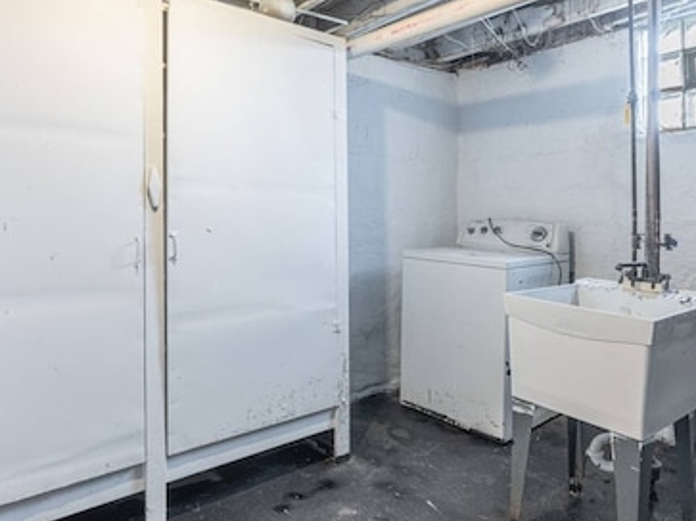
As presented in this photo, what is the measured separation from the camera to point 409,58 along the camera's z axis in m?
3.28

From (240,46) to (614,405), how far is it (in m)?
1.84

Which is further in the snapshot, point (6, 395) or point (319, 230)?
point (319, 230)

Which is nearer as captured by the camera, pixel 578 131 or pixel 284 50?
pixel 284 50

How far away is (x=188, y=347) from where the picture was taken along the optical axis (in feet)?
6.53

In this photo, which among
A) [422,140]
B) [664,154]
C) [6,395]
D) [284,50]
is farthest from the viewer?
[422,140]

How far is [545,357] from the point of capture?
5.86 ft

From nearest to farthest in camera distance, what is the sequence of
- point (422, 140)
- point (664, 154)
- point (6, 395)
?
point (6, 395) → point (664, 154) → point (422, 140)

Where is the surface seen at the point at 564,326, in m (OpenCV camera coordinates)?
(0.70, 0.21, 1.69)

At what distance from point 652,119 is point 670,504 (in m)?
1.51

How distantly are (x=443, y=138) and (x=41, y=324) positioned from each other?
2.66 m

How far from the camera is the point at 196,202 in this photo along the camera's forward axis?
6.42 feet

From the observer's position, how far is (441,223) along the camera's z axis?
3544mm

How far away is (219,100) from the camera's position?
1.98m

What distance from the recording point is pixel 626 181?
2722 millimetres

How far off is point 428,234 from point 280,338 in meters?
1.57

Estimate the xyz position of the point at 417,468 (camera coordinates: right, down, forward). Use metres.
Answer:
(0.31, 0.92, 2.41)

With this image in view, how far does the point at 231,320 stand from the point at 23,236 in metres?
0.78

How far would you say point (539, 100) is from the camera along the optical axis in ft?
10.0

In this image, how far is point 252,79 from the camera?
206 centimetres

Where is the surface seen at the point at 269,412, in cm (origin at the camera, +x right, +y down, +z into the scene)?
(-33, 63, 223)

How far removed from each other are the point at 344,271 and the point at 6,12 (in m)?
1.59
